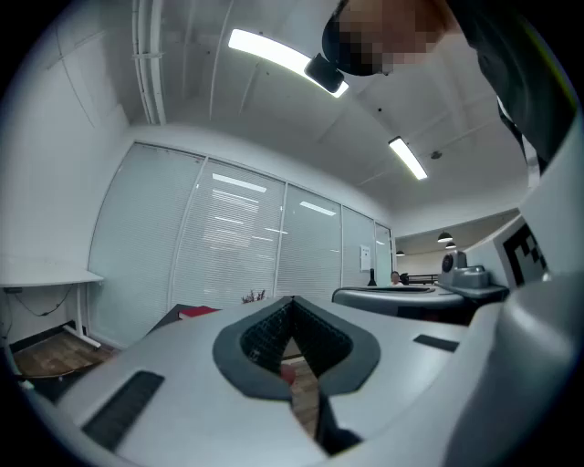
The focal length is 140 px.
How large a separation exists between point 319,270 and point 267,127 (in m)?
2.29

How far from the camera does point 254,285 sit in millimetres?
1370

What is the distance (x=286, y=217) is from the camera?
1698mm

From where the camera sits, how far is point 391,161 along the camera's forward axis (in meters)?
2.46

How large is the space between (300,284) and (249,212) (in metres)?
1.04

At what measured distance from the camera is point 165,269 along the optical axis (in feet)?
3.24

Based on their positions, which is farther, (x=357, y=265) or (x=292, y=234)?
(x=357, y=265)

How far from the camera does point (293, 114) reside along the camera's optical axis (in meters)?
1.85

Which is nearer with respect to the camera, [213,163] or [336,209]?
[213,163]

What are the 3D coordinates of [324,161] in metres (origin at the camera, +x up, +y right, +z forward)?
(1.273, 0.573, 2.294)

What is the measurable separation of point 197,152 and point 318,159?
184.5cm

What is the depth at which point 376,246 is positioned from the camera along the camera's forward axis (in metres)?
2.63

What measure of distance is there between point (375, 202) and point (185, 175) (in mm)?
3584

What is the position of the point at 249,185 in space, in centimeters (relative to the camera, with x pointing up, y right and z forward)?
(55.5, -50.9, 154.7)

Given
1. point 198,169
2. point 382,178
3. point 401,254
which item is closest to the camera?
point 198,169

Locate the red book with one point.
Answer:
(199, 312)

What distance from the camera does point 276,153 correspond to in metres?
1.82

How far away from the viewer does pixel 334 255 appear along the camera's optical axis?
1974 mm
